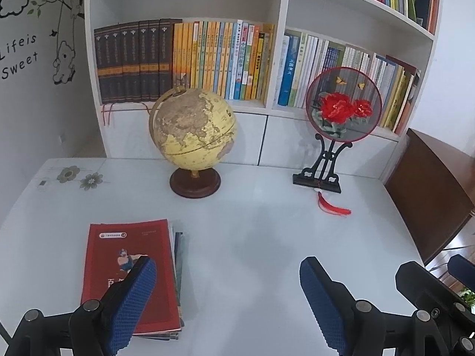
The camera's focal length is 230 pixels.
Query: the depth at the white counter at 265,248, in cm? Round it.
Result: 49 cm
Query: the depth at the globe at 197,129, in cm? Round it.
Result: 43 cm
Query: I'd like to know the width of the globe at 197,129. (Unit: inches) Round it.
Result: 7 in
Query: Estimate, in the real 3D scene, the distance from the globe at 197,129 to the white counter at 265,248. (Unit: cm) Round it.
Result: 29 cm
